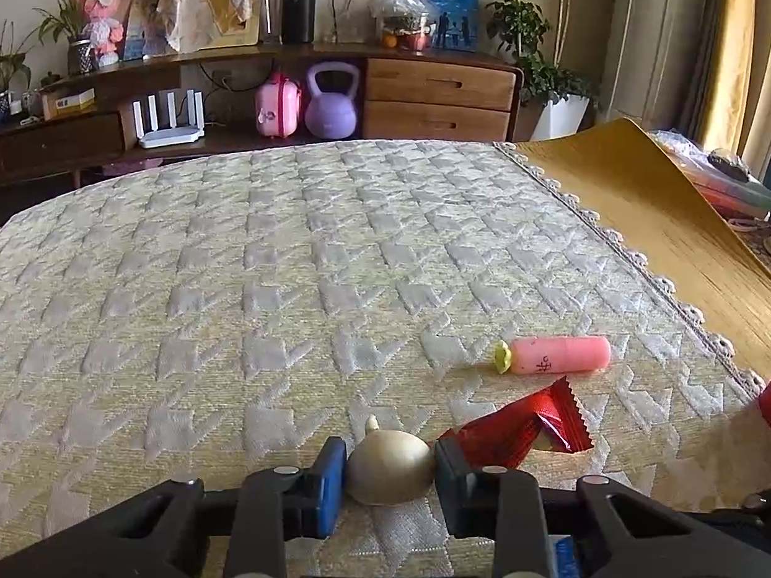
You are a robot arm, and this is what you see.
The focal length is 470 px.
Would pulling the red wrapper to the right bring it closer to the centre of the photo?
no
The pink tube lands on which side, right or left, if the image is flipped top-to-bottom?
right
